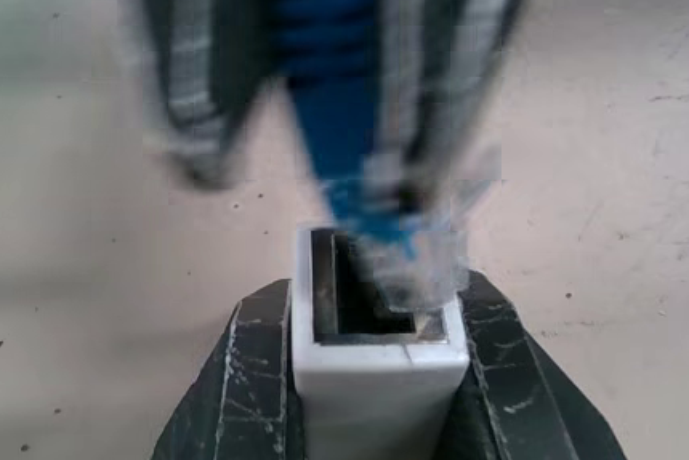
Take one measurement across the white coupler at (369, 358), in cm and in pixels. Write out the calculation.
Actual span ~ 1.9 cm
Edge pixels: (292, 358), (468, 358)
Span in pixels = 468 - 292 = 176 px
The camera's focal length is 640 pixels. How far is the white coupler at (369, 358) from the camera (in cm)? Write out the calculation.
Depth = focal length * actual span / span in pixels = 640 * 1.9 / 176 = 6.9 cm
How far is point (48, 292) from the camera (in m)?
0.11
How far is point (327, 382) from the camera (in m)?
0.07
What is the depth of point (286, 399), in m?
0.07
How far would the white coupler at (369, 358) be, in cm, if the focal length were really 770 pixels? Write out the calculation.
Depth = focal length * actual span / span in pixels = 770 * 1.9 / 176 = 8.3 cm
